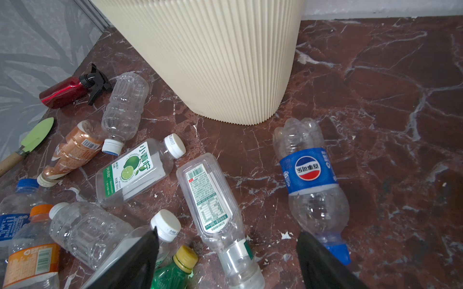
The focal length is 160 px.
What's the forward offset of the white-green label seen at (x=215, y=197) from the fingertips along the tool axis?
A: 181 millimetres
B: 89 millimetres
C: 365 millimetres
B
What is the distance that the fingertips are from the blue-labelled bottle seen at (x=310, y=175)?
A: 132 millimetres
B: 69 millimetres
A
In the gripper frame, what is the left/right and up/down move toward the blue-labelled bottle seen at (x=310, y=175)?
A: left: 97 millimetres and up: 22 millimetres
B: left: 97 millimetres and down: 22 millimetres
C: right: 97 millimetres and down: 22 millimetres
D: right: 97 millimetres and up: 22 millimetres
C
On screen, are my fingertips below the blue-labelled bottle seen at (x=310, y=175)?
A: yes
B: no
A
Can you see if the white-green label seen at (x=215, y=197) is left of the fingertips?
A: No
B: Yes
B
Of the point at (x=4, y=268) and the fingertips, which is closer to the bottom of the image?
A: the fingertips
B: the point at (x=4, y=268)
B
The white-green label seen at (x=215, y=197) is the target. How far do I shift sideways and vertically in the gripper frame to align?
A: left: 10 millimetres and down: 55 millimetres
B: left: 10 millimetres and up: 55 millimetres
A
